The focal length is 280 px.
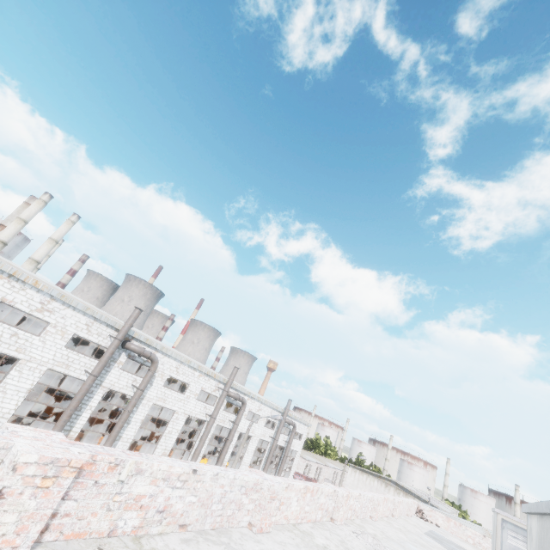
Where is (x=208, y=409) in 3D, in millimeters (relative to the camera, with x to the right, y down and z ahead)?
(-7092, 14320, 29281)

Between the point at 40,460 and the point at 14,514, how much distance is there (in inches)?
16.9

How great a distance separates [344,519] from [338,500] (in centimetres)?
74

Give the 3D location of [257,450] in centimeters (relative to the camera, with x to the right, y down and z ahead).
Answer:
(-318, 3175, 4969)

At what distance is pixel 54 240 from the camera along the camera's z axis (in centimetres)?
6694

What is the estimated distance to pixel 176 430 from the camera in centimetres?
2636

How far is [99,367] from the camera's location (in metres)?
19.7

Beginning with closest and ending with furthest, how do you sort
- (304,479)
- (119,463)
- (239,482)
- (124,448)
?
(119,463)
(239,482)
(124,448)
(304,479)

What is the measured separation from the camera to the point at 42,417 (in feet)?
91.6

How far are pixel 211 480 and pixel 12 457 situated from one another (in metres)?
2.95

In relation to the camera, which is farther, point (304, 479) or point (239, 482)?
point (304, 479)

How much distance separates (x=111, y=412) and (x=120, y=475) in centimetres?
4004

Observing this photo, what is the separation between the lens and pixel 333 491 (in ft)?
27.0

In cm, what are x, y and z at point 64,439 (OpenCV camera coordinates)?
(-237, 185, 310)

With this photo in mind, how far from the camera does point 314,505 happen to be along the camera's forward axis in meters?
7.31

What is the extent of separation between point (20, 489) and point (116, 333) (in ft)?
71.8

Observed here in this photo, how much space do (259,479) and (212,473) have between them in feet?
4.80

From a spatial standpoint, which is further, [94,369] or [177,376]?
[177,376]

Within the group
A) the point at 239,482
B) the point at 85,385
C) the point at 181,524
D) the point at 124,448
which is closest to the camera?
the point at 181,524

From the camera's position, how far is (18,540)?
2.44 m

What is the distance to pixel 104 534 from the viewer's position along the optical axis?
10.5 feet

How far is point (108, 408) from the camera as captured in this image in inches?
1521

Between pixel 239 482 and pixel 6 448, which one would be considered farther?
pixel 239 482
